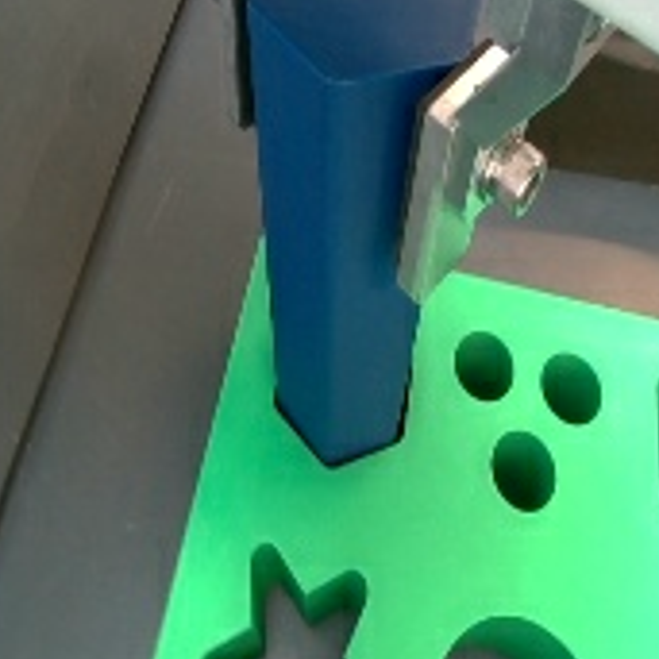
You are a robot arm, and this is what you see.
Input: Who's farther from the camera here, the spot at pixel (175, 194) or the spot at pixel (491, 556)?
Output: spot at pixel (175, 194)
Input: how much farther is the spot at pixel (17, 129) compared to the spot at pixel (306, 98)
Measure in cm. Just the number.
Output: 14.8
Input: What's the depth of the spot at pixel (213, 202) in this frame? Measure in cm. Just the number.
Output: 31.3
